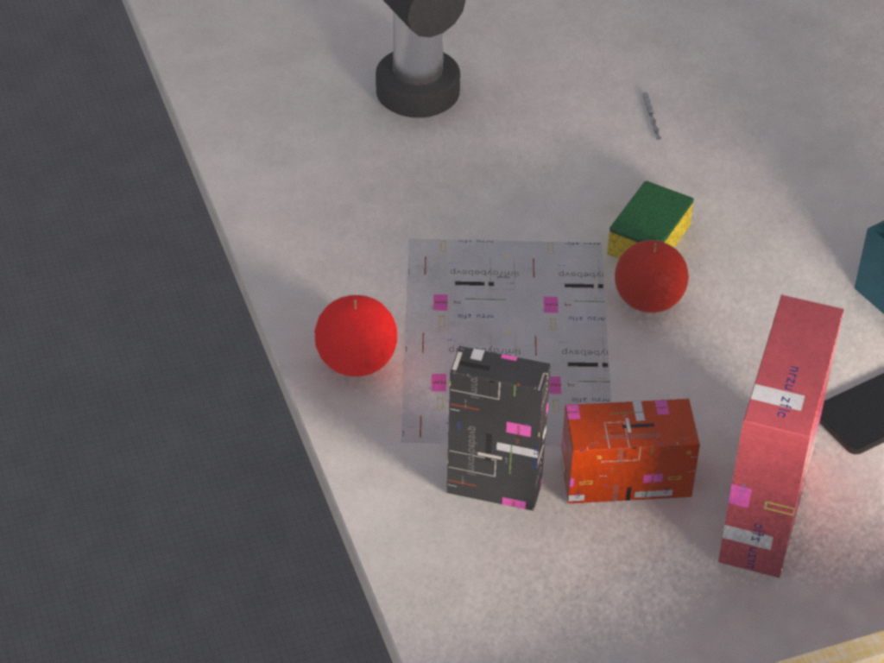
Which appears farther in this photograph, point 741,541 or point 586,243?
point 586,243

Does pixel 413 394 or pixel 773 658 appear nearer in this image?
pixel 773 658

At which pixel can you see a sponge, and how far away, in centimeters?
(651, 218), 218.5 centimeters

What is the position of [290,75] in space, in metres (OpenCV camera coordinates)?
(-0.180, -0.303, 2.415)

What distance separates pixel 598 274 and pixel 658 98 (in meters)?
0.313

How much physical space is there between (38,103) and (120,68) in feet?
0.521

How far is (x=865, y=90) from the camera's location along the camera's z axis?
2.412 meters

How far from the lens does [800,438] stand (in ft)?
5.773

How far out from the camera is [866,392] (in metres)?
2.054

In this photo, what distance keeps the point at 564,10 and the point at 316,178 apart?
0.433 metres

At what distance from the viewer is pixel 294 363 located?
2.081 metres

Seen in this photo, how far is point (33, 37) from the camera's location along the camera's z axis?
11.607 feet

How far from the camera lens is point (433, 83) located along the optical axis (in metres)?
2.352

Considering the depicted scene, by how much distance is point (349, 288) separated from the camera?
7.086 feet

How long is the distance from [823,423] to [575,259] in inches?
13.24

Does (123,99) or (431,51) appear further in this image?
(123,99)

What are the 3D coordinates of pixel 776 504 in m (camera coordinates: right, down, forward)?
(0.300, 0.155, 1.827)

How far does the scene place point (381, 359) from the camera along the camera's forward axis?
6.672 ft
